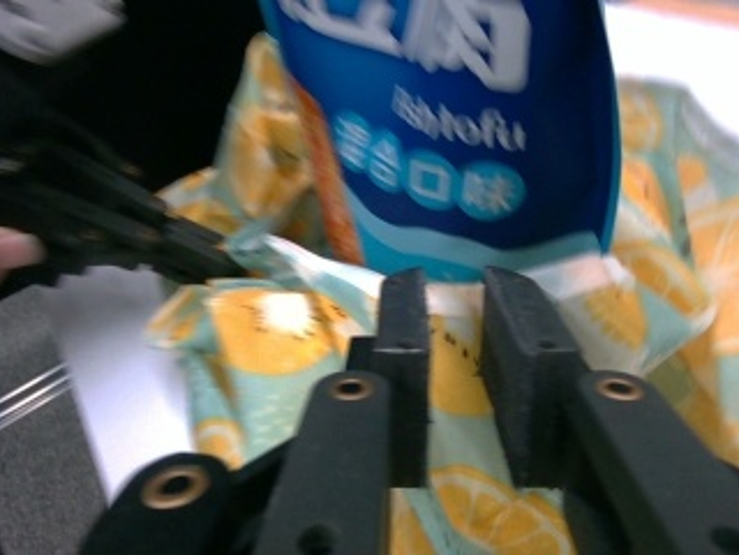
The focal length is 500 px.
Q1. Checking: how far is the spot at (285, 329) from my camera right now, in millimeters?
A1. 182 mm.

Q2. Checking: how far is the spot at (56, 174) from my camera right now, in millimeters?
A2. 200 mm.

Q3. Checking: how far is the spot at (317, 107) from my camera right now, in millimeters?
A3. 141 mm.

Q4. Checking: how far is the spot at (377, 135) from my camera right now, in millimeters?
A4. 133 mm.

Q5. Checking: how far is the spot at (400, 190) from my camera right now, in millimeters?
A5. 138 mm.

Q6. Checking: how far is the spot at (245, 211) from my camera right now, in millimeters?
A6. 238 mm.

